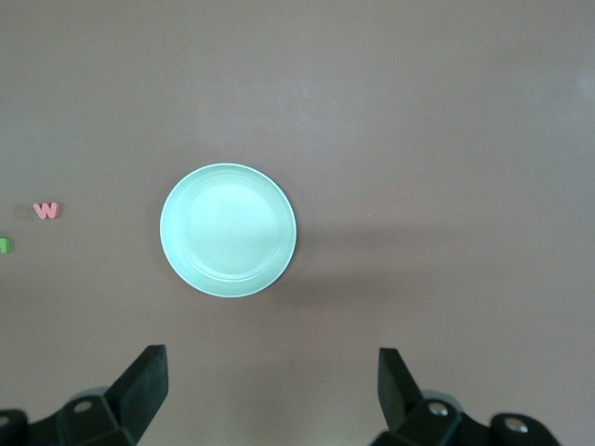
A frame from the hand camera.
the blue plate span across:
0.20 meters
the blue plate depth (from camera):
0.54 meters
